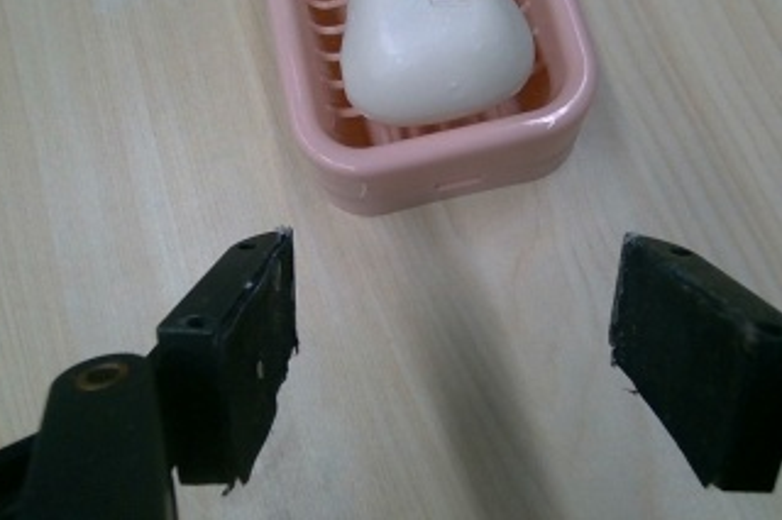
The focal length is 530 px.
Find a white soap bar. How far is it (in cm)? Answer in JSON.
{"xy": [436, 42], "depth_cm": 12.9}
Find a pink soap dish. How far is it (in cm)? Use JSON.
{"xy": [389, 169], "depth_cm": 13.8}
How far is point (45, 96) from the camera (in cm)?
18.7
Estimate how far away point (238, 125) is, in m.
0.179
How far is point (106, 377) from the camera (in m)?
0.065
